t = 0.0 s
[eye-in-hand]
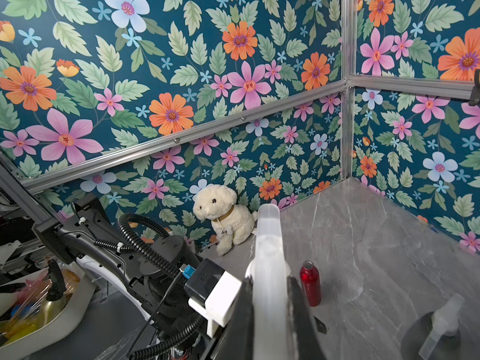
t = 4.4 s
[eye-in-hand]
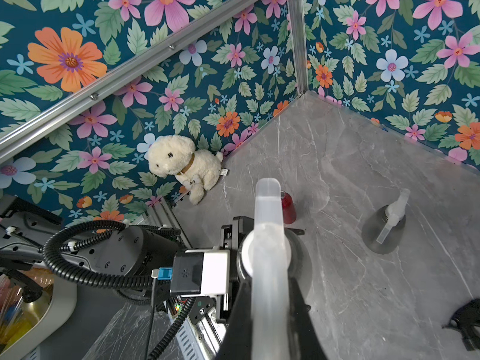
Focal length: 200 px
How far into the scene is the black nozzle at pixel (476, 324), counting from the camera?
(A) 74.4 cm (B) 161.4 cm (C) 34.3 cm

(C) 34.3 cm

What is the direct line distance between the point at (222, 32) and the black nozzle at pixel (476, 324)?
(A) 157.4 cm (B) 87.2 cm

(B) 87.2 cm

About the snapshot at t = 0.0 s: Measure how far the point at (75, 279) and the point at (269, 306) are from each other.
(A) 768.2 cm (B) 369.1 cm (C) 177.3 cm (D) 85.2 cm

(D) 85.2 cm

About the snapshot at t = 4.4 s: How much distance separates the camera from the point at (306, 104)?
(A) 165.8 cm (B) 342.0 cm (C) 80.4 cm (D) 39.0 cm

(C) 80.4 cm

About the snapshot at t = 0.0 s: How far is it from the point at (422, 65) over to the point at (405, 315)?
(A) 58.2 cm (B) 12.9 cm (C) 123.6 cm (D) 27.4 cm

(A) 58.2 cm

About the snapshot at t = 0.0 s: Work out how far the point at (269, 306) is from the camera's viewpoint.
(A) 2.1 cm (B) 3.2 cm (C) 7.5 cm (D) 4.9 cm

(C) 7.5 cm

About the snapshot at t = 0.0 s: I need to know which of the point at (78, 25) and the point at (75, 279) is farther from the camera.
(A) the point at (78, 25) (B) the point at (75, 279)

(B) the point at (75, 279)

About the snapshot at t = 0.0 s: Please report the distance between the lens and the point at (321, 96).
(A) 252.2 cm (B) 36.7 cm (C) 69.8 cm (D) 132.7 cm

(C) 69.8 cm

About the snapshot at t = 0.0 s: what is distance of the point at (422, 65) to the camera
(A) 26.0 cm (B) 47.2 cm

(B) 47.2 cm

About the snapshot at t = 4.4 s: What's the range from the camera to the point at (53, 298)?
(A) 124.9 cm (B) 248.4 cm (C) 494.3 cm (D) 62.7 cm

(D) 62.7 cm

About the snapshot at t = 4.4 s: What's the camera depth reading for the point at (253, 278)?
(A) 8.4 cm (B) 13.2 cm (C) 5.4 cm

(A) 8.4 cm

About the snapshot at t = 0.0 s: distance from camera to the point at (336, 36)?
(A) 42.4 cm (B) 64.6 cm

(B) 64.6 cm

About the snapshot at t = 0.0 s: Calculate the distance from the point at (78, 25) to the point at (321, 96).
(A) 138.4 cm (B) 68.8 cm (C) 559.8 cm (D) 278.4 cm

(B) 68.8 cm

